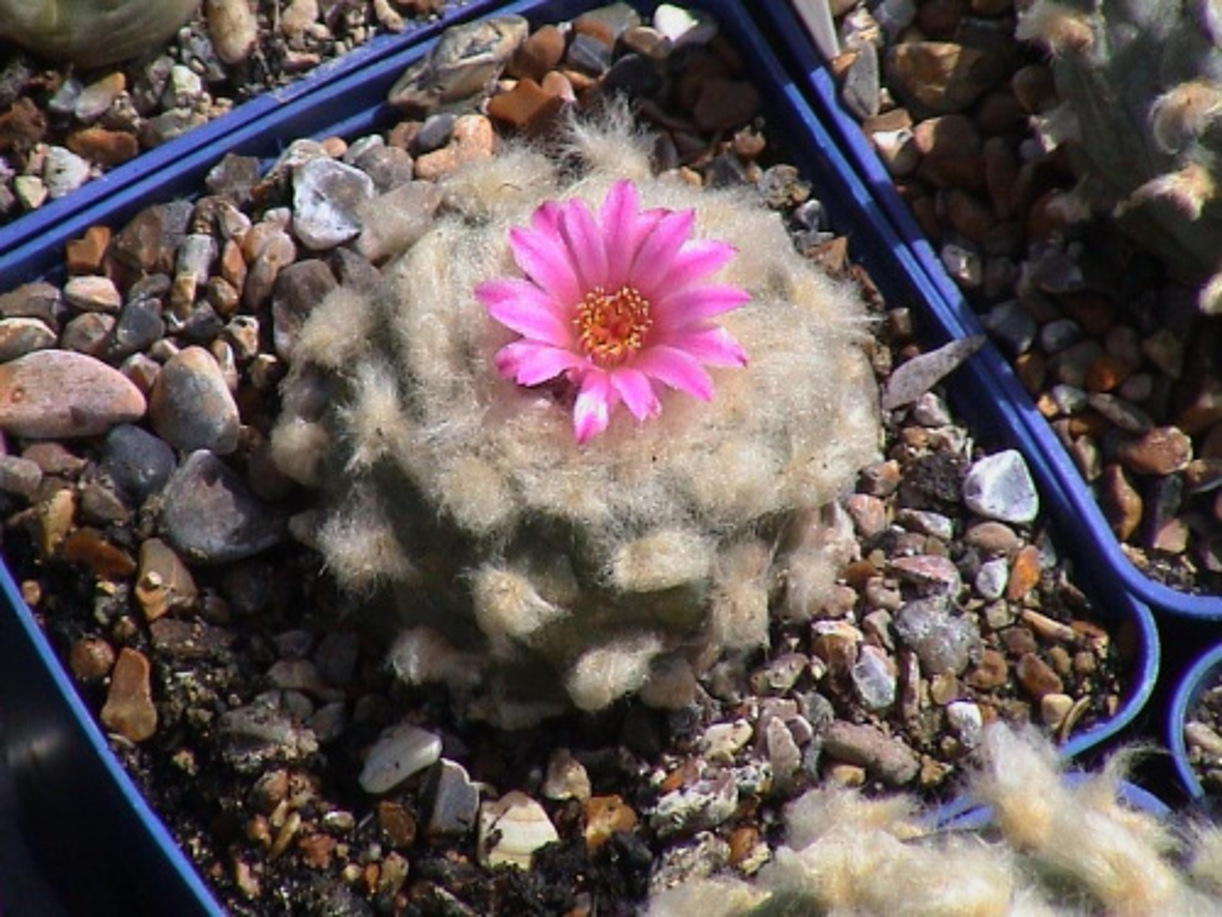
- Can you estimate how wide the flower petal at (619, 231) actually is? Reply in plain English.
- The real width of the flower petal at (619, 231) is roughly 0.3 centimetres.
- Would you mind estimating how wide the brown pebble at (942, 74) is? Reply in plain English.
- The real-world width of the brown pebble at (942, 74) is close to 0.9 centimetres.
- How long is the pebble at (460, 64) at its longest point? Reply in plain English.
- Measured along its longest side, the pebble at (460, 64) is about 1.9 centimetres.
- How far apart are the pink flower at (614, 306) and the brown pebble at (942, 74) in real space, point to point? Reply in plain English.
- A straight line from the pink flower at (614, 306) to the brown pebble at (942, 74) would be 7.6 centimetres long.
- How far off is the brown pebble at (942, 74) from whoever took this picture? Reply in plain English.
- Looking through the camera, the brown pebble at (942, 74) is about 31.6 centimetres away.
